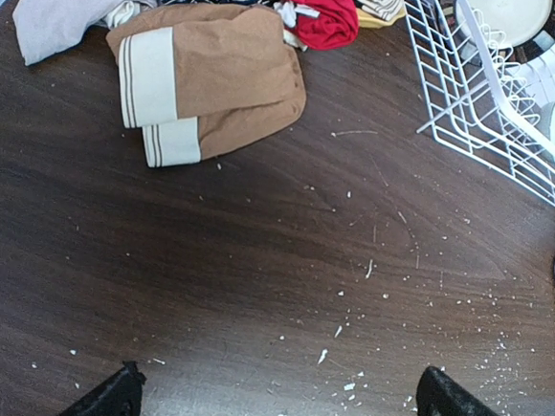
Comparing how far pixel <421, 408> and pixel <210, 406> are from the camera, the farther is pixel <210, 406>.
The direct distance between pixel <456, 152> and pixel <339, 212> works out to 199 millimetres.
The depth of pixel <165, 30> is 180 millimetres.
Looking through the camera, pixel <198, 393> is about 182 millimetres away.
